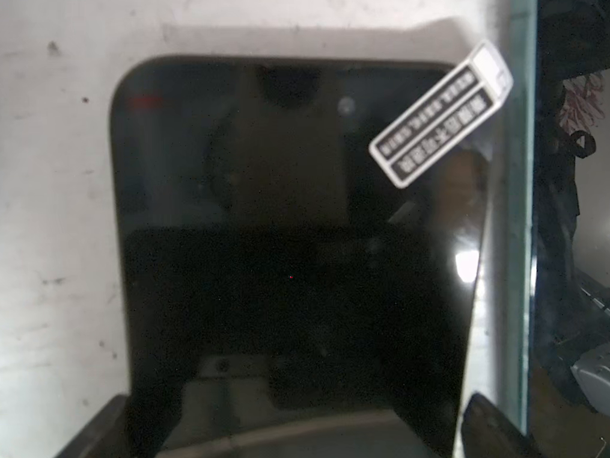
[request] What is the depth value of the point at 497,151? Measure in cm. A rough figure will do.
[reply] about 9 centimetres
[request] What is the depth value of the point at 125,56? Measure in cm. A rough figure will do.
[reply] about 8 centimetres
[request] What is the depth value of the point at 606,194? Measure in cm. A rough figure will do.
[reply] about 8 centimetres
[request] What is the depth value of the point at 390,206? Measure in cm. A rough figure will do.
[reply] about 8 centimetres
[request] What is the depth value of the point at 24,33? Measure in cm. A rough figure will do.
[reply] about 7 centimetres
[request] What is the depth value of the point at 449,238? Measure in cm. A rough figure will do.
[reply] about 8 centimetres
